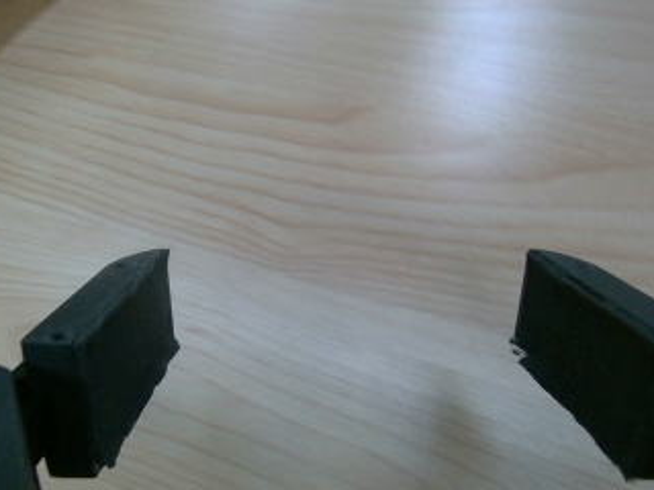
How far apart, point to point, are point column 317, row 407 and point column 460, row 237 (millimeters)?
73 mm
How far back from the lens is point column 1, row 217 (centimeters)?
15.4 cm
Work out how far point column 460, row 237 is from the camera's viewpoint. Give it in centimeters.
15.1 cm
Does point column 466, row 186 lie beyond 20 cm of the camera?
no
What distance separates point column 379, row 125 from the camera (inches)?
7.1 in
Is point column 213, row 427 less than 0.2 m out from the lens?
yes
